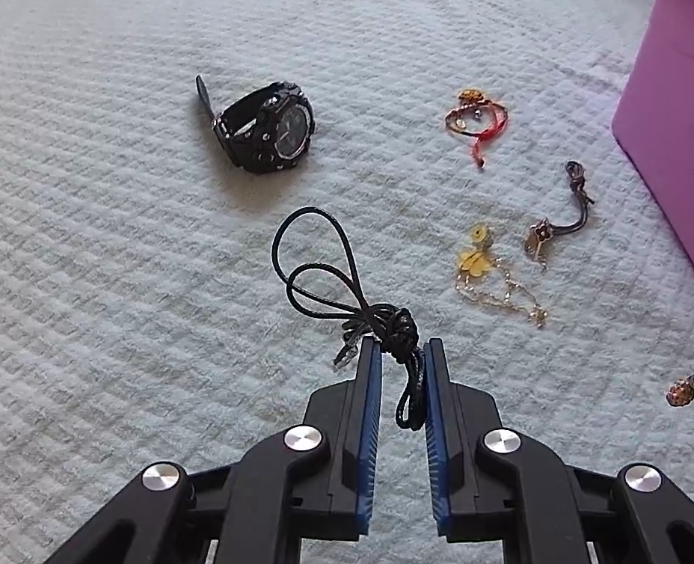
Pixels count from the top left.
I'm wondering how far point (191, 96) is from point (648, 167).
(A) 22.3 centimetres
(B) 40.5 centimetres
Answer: B
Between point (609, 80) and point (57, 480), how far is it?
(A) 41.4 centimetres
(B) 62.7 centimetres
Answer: B
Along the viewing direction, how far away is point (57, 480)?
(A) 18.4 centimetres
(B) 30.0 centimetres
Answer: A
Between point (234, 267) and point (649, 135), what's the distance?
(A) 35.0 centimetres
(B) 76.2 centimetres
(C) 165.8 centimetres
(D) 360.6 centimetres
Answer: A
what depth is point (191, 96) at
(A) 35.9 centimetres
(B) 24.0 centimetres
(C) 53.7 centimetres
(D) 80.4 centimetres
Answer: A
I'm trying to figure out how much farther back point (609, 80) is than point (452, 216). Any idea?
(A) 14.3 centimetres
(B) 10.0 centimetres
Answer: A
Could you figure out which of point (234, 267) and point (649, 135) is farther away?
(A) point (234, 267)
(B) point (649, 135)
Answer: B
